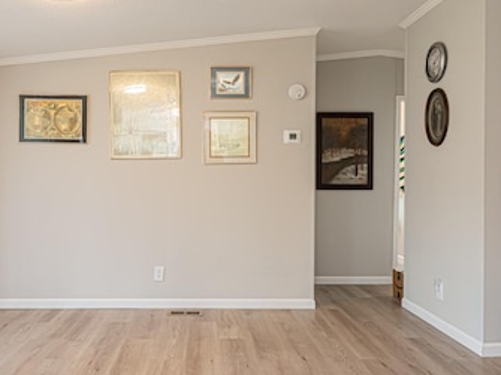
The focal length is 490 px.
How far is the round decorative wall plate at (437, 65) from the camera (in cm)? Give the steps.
Endpoints: (438, 41), (433, 83)
Actual size ≈ 35.0 cm
Size in the image = sqrt((438 - 433)^2 + (83 - 41)^2) = 42 px
Depth = focal length * actual size / size in the image = 490 * 35.0 / 42 = 408.3 cm
